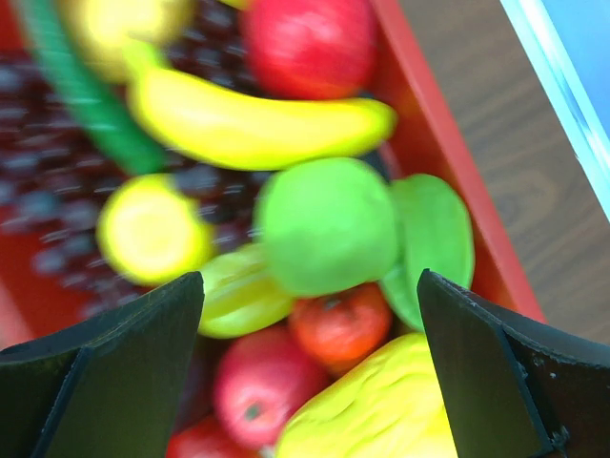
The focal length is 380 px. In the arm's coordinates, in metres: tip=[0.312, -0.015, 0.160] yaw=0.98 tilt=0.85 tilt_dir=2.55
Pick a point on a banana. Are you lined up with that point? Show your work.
Banana: at (219, 126)
Spot straight below the gripper: (309, 271)
Gap right in the image ≈ -0.043 m
Gap up in the image ≈ 0.070 m
Image right, in the arm's axes = (cos(yaw), sin(yaw)) = (cos(0.98), sin(0.98)) = (0.557, 0.830)
Image up, in the arm's axes = (-sin(yaw), cos(yaw)) = (-0.830, 0.557)
Move = gap right * image right + gap up * image up = -0.043 * (0.557, 0.830) + 0.070 * (-0.830, 0.557) = (-0.082, 0.003) m
Target = tip + move = (0.312, -0.015) + (-0.082, 0.003) = (0.230, -0.012) m
Length of the move = sqrt((-0.082)^2 + 0.003^2) = 0.082 m
Lined up (within 0.02 m)? 0.082 >= 0.02, so no
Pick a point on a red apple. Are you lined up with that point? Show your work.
Red apple: at (312, 48)
Spot straight below the gripper: (309, 271)
Gap right in the image ≈ 0.001 m
Gap up in the image ≈ 0.112 m
Image right, in the arm's axes = (cos(yaw), sin(yaw)) = (cos(0.98), sin(0.98)) = (0.557, 0.830)
Image up, in the arm's axes = (-sin(yaw), cos(yaw)) = (-0.830, 0.557)
Move = gap right * image right + gap up * image up = 0.001 * (0.557, 0.830) + 0.112 * (-0.830, 0.557) = (-0.092, 0.063) m
Target = tip + move = (0.312, -0.015) + (-0.092, 0.063) = (0.220, 0.048) m
Length of the move = sqrt((-0.092)^2 + 0.063^2) = 0.112 m
Lined up (within 0.02 m)? 0.112 >= 0.02, so no
